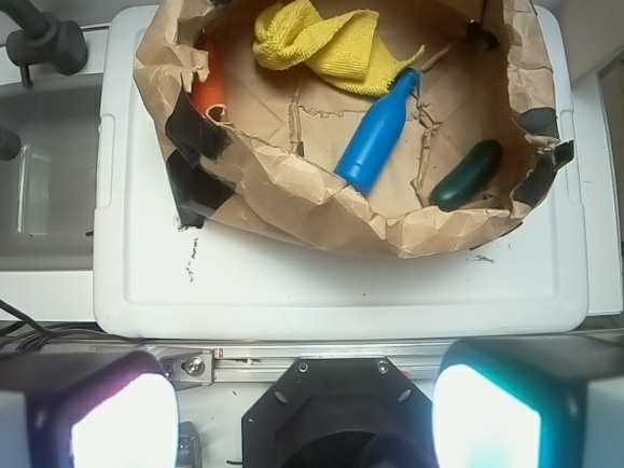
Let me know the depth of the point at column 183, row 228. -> Approx. 28.6 cm
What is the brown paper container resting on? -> a white plastic surface
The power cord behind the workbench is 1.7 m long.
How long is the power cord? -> 1.7 m
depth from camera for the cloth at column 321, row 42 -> Approx. 26.9 cm
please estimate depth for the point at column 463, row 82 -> Approx. 30.9 cm
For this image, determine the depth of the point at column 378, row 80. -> Approx. 29.4 cm
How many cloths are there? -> one
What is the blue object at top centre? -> a bottle
